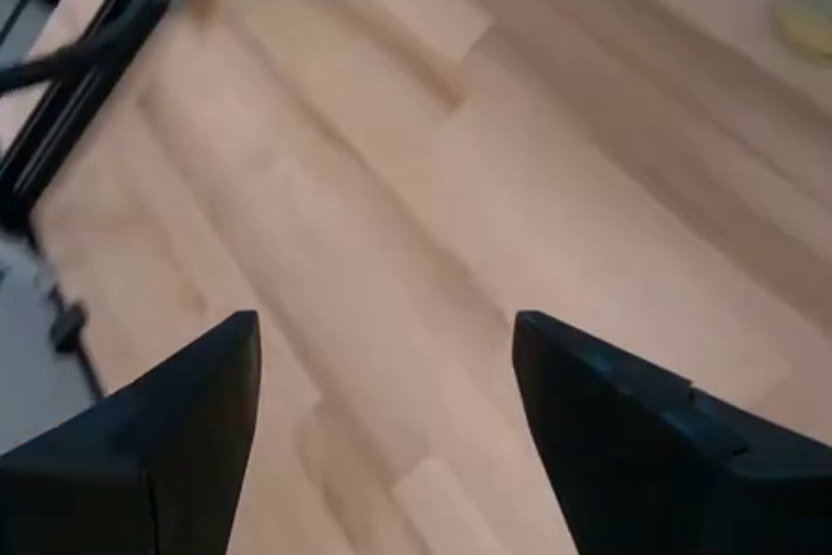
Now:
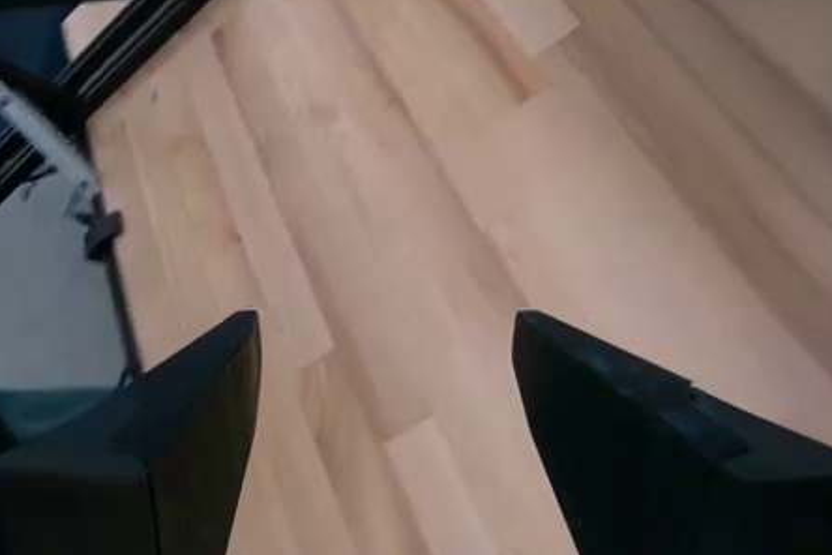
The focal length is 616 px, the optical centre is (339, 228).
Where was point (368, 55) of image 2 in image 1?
[294, 91]
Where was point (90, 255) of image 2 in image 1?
[59, 349]
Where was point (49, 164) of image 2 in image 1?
out of view
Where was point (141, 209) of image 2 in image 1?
[100, 292]
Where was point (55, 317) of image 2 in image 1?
[51, 408]
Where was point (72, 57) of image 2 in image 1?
[1, 153]
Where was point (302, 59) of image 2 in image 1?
[230, 108]
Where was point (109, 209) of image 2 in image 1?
[69, 299]
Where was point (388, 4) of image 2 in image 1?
[303, 37]
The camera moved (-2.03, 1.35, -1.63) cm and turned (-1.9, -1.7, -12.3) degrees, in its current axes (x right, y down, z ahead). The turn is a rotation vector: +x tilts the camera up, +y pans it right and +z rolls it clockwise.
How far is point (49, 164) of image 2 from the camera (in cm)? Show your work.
In image 1: out of view, so can't triangulate
Depth ≈ 77.3 cm
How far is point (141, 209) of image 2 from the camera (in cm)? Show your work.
In image 1: (100, 292)
Lens distortion: small
With the camera's turn undone = (100, 292) rotated by (1.9, 1.7, 12.3) degrees = (115, 221)
Disparity in x = 115 − 141 = -26 px
Pixels from centre = 115 − 339 = -224 px
Depth = (focal length × move right − pixels from centre × move ahead) ÷ disparity = (616 × (-2.03) − (-224) × (-1.63)) ÷ (-26) = (-1250.48 − 365.12) ÷ (-26) = -1615.6 ÷ (-26) = 62.1 cm
